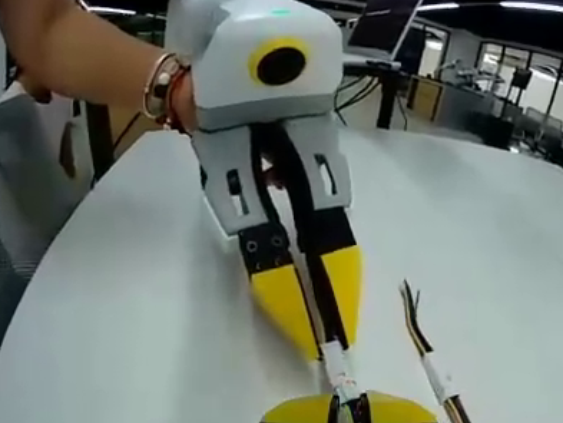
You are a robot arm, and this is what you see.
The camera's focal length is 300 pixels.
Of the pair the spot at x=360, y=2 and the spot at x=476, y=217, the one farther out is the spot at x=360, y=2.
Of the spot at x=406, y=254 and the spot at x=152, y=185, the one with the larger depth is the spot at x=152, y=185.
The z-distance from the camera to the spot at x=441, y=103 is 409 centimetres.
